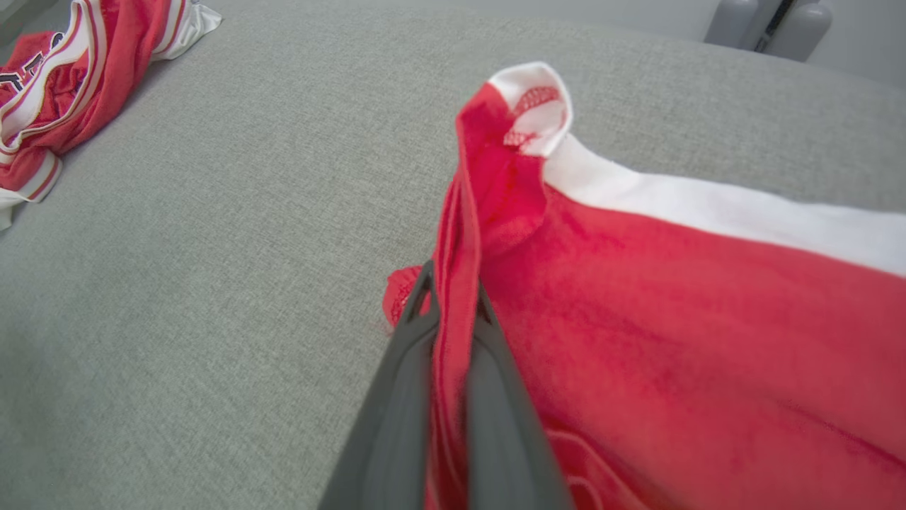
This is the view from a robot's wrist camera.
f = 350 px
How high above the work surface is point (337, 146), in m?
0.000 m
